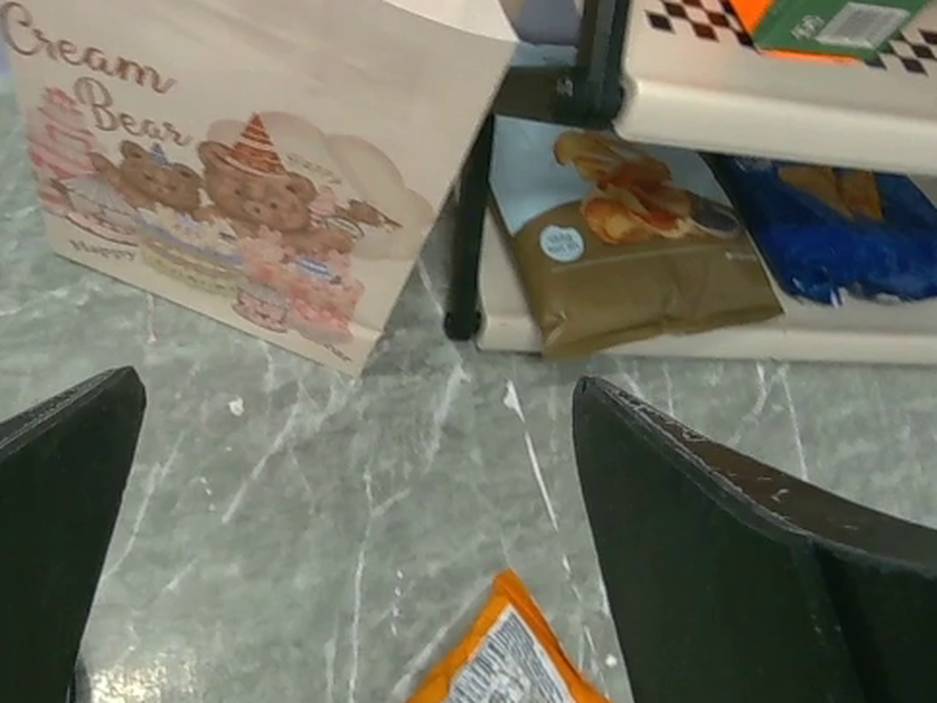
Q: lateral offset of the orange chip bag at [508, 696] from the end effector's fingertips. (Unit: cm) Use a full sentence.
The side offset from the fingertips to the orange chip bag at [508, 696] works out to 6.7 centimetres right.
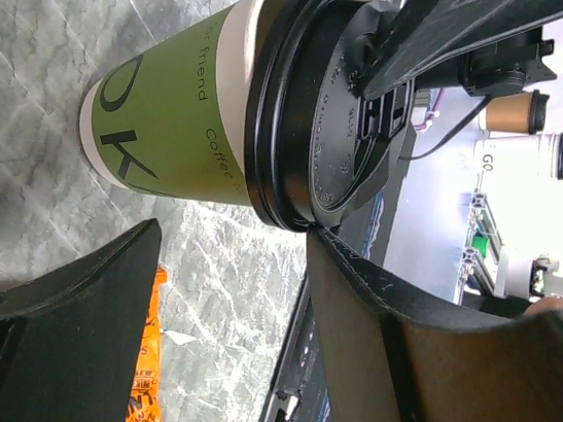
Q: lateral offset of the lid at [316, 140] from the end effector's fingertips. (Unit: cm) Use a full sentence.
The side offset from the fingertips to the lid at [316, 140] works out to 2.5 centimetres right.
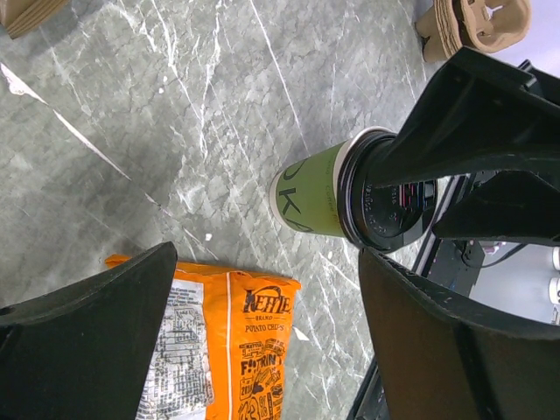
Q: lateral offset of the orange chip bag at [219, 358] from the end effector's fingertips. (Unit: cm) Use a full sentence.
The side offset from the fingertips to the orange chip bag at [219, 358] works out to 3.9 centimetres left.
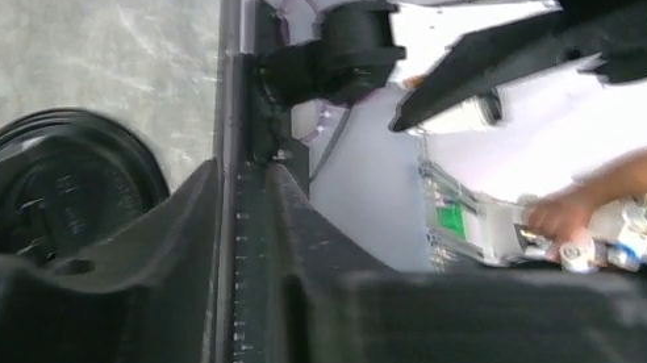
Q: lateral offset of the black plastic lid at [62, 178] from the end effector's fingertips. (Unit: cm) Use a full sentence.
The side offset from the fingertips to the black plastic lid at [62, 178] works out to 7.8 centimetres left.
